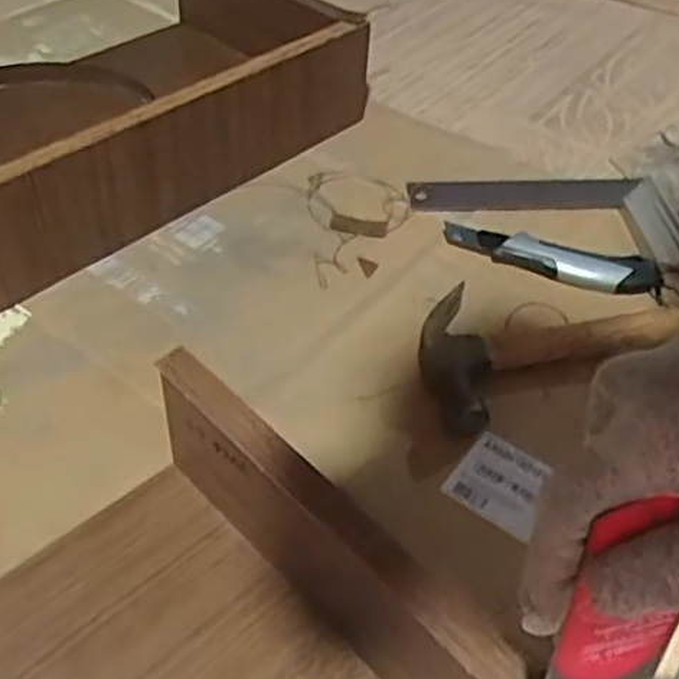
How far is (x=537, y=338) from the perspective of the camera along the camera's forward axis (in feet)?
2.05

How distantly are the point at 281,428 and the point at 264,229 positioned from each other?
0.23 meters

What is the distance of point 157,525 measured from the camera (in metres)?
0.50

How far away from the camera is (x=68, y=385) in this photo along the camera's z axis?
0.60m

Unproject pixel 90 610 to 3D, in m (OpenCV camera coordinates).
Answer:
(-0.141, 0.153, 0.455)

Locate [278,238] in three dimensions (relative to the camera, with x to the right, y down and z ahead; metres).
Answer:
(-0.055, -0.092, 0.727)

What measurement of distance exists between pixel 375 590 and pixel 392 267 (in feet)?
1.22

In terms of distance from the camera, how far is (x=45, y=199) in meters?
0.62

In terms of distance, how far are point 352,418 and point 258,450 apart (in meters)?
0.18

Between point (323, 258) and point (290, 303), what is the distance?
6.5cm

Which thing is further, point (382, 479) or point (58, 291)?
point (58, 291)

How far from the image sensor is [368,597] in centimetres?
39.4

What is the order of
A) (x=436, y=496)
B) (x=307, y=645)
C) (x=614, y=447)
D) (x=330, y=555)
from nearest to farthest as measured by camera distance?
(x=614, y=447) → (x=330, y=555) → (x=307, y=645) → (x=436, y=496)

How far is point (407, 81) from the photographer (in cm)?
95.0

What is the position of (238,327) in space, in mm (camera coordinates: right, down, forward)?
(-81, -9, 647)

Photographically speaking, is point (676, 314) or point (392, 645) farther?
point (676, 314)

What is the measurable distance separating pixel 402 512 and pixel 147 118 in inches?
14.90

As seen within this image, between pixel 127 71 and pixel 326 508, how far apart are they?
66.9 centimetres

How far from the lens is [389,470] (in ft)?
1.86

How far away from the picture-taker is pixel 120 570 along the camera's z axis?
1.558ft

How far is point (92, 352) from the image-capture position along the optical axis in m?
0.62

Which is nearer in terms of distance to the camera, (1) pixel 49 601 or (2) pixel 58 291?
(1) pixel 49 601

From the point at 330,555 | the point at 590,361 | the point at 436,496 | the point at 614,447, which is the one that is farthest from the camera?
the point at 590,361
